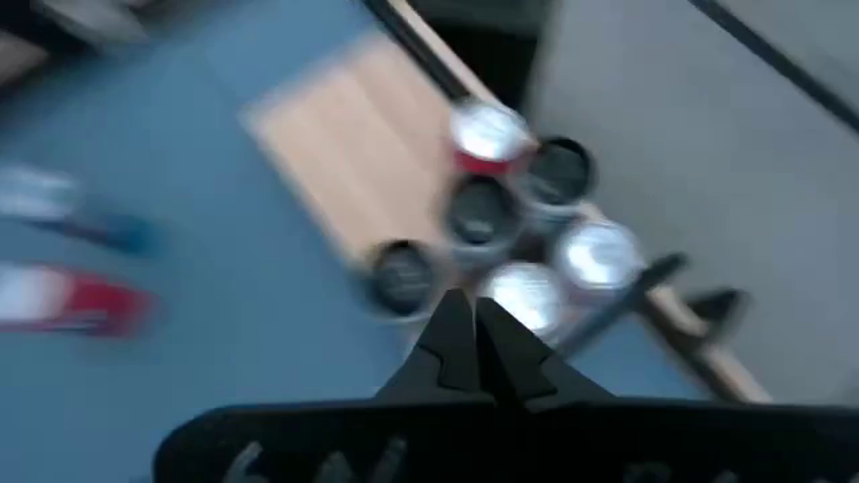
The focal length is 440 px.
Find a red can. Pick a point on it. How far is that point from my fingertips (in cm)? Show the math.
Where the fingertips would meet: at (474, 318), depth: about 10.9 cm
Red can: at (490, 136), depth: about 32.8 cm
Forward = object depth - fingertip depth = 32.8 - 10.9 = 21.9 cm
Right of the fingertips: about 3.3 cm
Down from the fingertips: about -10.0 cm
Total distance = sqrt(forward^2 + right^2 + down^2) = sqrt(21.9^2 + 3.3^2 + (-10.0)^2) = 24.3 cm
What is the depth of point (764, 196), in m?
1.385
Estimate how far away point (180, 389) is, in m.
0.478
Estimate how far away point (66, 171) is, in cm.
56.1
